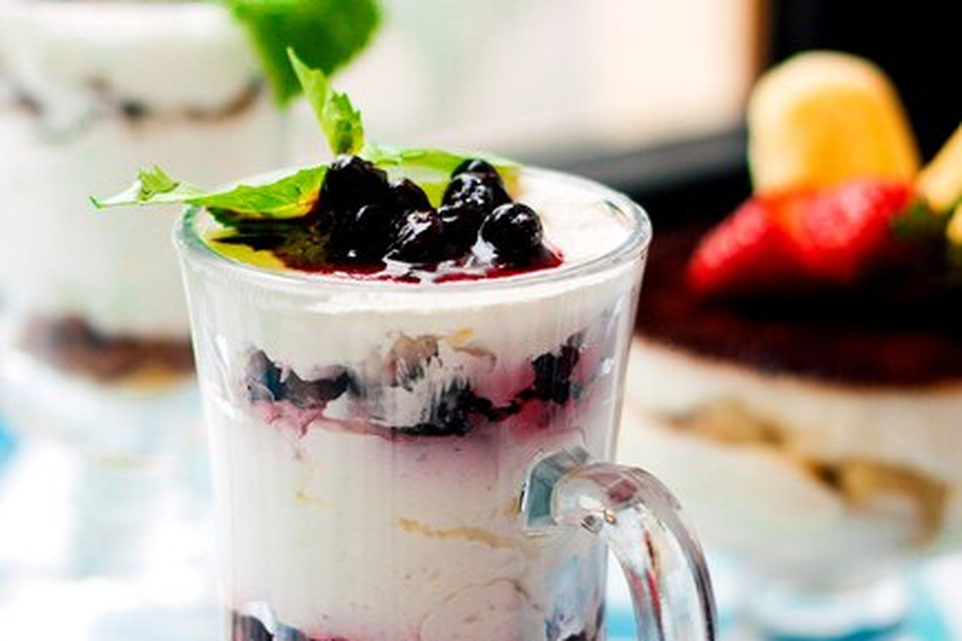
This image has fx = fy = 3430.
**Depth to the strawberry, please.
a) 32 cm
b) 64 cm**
b

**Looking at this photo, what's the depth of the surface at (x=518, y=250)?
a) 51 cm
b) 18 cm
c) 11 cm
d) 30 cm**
a

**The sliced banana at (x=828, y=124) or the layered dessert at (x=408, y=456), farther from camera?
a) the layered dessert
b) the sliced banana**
b

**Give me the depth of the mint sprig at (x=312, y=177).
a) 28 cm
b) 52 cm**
b

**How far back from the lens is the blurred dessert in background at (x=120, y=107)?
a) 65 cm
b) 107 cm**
a

